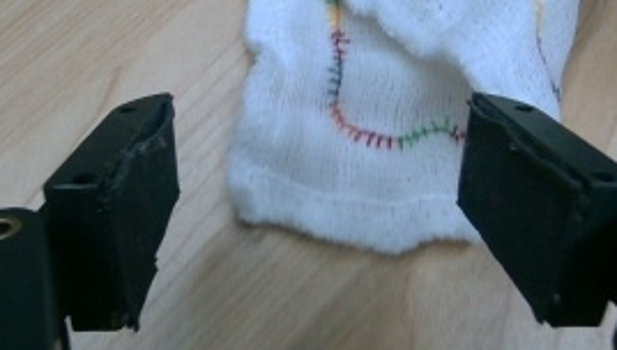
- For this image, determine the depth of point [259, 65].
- 136 mm
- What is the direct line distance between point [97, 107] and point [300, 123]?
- 57 mm
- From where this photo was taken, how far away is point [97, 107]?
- 135 mm
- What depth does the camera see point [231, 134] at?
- 133 mm
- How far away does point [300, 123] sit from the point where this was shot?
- 124 mm
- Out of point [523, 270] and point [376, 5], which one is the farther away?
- point [376, 5]
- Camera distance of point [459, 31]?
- 116 mm
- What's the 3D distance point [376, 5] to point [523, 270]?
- 77 mm
